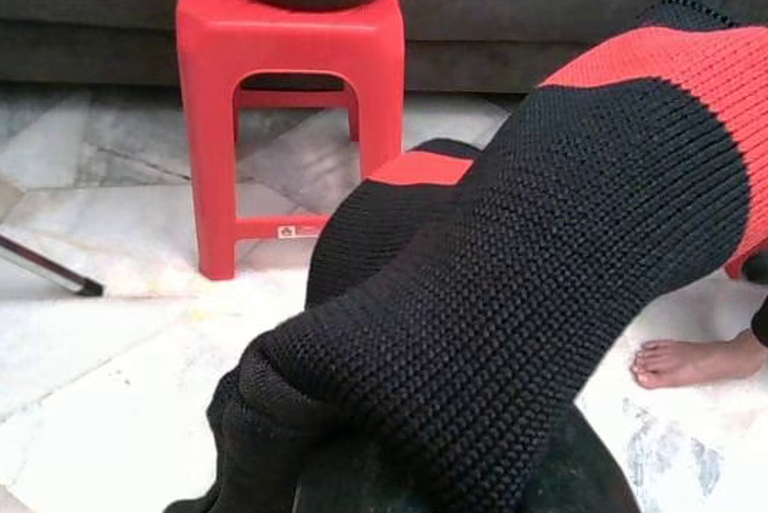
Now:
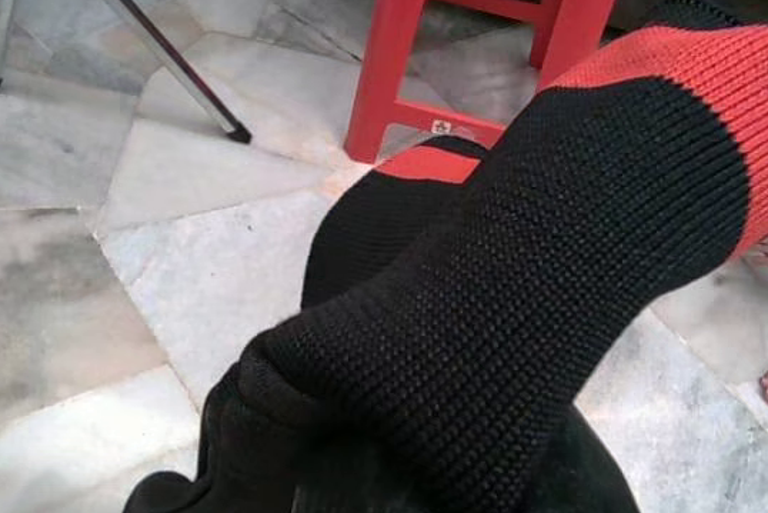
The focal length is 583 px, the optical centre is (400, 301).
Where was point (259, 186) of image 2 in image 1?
[124, 336]
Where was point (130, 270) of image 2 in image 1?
[9, 469]
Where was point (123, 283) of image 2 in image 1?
[5, 485]
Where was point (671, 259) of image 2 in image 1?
on the gripper
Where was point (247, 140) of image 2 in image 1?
[99, 292]
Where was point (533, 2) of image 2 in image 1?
[336, 90]
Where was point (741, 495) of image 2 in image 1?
[647, 478]
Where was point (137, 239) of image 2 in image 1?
[8, 432]
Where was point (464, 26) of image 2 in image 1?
[283, 119]
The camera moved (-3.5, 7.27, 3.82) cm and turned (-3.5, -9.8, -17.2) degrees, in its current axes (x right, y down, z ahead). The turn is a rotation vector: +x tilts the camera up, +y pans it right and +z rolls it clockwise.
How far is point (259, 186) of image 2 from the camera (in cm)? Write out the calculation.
Match in image 1: (124, 336)
Lens distortion: small
With the camera's turn undone = (124, 336) rotated by (3.5, 9.8, 17.2) degrees = (243, 236)
Shift in y = 236 − 186 = 50 px
Pixels from centre = 236 − 301 = -65 px
Depth = (focal length × move down − pixels from centre × move ahead) ÷ shift = (583 × 7.27 − (-65) × 3.82) ÷ 50 = (4238.41 − (-248.3)) ÷ 50 = 4486.71 ÷ 50 = 89.7 cm
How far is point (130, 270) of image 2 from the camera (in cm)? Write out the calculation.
Match in image 1: (9, 469)
Lens distortion: small
With the camera's turn undone = (9, 469) rotated by (3.5, 9.8, 17.2) degrees = (119, 322)
Shift in y = 322 − 270 = 52 px
Pixels from centre = 322 − 301 = 21 px
Depth = (focal length × move down − pixels from centre × move ahead) ÷ shift = (583 × 7.27 − 21 × 3.82) ÷ 52 = (4238.41 − 80.22) ÷ 52 = 4158.19 ÷ 52 = 80.0 cm
